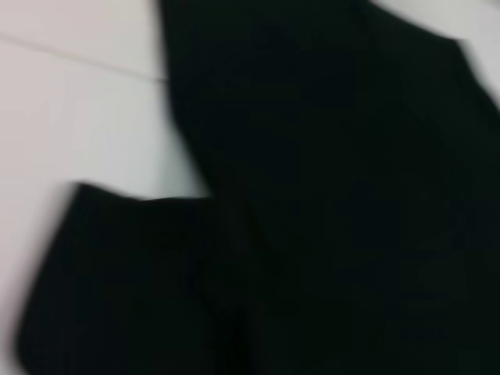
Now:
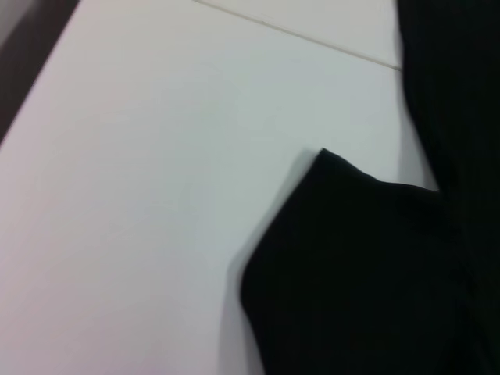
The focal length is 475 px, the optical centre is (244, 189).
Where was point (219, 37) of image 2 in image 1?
out of view
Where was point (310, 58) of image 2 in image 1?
[55, 73]
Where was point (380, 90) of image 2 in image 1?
[136, 105]
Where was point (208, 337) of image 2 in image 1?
out of view
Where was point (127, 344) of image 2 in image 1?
out of view
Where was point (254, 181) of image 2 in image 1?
out of view
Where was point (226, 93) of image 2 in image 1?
out of view
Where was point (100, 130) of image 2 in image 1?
out of view
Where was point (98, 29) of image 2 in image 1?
out of view
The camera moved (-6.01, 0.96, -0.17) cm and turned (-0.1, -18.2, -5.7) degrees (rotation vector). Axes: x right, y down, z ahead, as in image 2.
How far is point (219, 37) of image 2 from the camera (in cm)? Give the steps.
Match in image 1: out of view, so can't triangulate
Depth ≈ 33.4 cm
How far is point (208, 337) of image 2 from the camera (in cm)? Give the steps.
Match in image 1: out of view, so can't triangulate
Depth ≈ 22.0 cm
